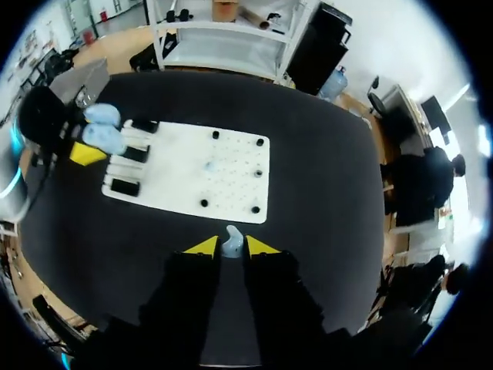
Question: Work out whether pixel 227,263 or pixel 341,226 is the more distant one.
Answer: Pixel 341,226.

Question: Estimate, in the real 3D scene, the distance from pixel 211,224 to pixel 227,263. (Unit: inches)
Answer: Roughly 2.7 inches.

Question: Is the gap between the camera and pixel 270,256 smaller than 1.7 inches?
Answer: No.

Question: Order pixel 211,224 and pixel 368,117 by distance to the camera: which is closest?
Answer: Pixel 211,224.

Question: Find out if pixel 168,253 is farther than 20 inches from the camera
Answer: No.

